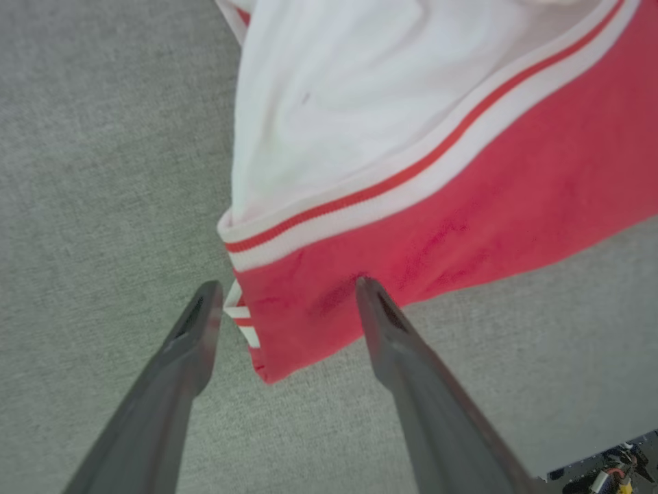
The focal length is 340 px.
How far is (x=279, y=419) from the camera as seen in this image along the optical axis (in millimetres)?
151

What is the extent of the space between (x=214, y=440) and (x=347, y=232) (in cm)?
11.2

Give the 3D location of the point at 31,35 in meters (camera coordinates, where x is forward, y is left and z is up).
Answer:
(0.099, 0.102, 0.073)

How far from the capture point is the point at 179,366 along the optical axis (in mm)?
71

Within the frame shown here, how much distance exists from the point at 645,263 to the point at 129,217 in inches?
8.92

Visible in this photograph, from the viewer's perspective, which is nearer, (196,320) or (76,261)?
(196,320)

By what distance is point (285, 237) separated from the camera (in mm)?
120

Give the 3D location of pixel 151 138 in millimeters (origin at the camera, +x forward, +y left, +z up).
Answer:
(116, 65, 40)

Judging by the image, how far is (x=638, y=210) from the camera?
0.15 m

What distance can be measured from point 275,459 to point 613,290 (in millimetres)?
175

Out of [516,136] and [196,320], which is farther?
[516,136]

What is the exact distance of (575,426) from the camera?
0.19 m

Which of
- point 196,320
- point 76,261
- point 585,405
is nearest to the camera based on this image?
point 196,320

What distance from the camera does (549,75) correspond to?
12.6cm

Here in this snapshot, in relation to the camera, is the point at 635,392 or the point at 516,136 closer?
the point at 516,136

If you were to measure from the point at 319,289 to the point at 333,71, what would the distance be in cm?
7.6

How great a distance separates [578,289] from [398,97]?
0.12m

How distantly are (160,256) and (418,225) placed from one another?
0.330 feet

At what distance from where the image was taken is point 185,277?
0.426 feet

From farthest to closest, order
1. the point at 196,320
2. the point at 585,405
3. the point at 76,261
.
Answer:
the point at 585,405, the point at 76,261, the point at 196,320

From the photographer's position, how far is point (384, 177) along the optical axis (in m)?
0.12

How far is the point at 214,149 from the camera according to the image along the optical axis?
12.1cm

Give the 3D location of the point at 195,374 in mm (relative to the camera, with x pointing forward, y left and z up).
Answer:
(76, 31, -30)
